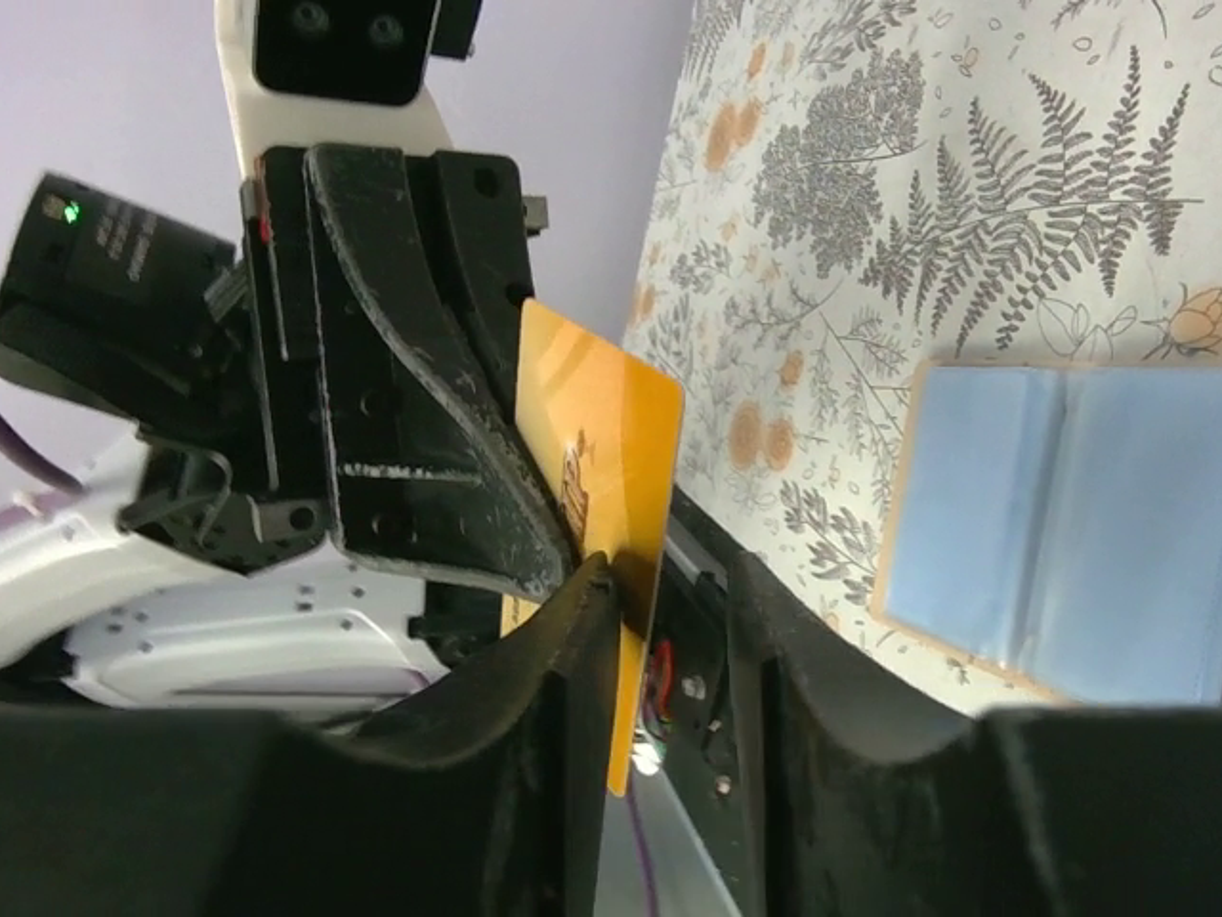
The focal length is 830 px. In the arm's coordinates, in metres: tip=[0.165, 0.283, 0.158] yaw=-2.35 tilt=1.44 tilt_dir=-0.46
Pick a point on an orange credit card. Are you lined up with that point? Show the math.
Orange credit card: pixel (604, 423)
Where the gripper would land if lowered vertically: (1204, 618)
Error right in the picture ≈ 0.009 m (measured in the arm's xy plane; from this camera angle, the point appears left of the landing spot)
Error up in the picture ≈ 0.022 m
Picture right, in the arm's axes = (cos(yaw), sin(yaw)) = (cos(-2.35), sin(-2.35)) = (-0.703, -0.711)
Picture up, in the arm's axes = (-sin(yaw), cos(yaw)) = (0.711, -0.703)
Move = error right * picture right + error up * picture up = 0.009 * (-0.703, -0.711) + 0.022 * (0.711, -0.703) = (0.009, -0.022) m
Goal = tip + move = (0.165, 0.283) + (0.009, -0.022) = (0.174, 0.261) m
Distance to move = sqrt(0.009^2 + (-0.022)^2) = 0.024 m
Lined up (within 0.02 m)? 0.024 >= 0.02, so no
